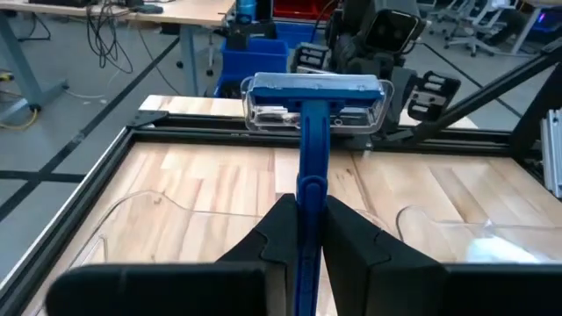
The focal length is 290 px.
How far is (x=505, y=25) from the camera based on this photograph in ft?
13.088

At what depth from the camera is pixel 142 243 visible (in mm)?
341

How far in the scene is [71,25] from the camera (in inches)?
144.25

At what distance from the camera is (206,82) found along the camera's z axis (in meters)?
2.636

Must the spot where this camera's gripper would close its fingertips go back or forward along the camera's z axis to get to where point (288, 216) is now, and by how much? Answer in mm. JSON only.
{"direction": "back", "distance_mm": 25}

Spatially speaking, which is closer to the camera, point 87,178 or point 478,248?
point 478,248

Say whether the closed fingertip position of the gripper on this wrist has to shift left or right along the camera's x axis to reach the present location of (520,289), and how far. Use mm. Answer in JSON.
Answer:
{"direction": "right", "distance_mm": 19}

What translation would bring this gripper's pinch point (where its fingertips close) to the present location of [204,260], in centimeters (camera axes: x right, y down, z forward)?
(-10.3, 9.7, 22.1)

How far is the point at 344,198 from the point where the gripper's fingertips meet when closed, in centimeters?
33.4

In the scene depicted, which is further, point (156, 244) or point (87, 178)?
point (87, 178)

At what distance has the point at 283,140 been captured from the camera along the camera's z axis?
52.1cm

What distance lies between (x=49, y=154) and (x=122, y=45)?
198.6 cm

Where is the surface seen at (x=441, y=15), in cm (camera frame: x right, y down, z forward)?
(267.4, -246.4, 476.3)

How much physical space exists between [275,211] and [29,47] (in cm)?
412.5

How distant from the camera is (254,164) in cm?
47.9

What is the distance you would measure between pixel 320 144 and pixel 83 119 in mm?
2441

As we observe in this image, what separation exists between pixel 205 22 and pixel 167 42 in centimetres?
233.9

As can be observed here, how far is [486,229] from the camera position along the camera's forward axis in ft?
1.324

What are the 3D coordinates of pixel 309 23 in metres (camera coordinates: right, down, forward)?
(0.350, -1.838, 3.779)

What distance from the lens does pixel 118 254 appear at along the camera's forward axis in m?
0.325

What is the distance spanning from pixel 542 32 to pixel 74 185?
574.4cm

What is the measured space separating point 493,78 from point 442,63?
0.612m

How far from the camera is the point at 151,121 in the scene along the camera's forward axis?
0.520 meters

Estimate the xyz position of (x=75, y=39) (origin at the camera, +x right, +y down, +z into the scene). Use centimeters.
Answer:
(-242.8, -141.1, 327.8)

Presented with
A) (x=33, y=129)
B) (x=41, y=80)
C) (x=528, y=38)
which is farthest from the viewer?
(x=528, y=38)

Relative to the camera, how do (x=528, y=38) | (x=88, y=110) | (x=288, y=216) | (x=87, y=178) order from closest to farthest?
(x=288, y=216)
(x=87, y=178)
(x=88, y=110)
(x=528, y=38)

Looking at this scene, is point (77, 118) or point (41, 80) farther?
point (41, 80)
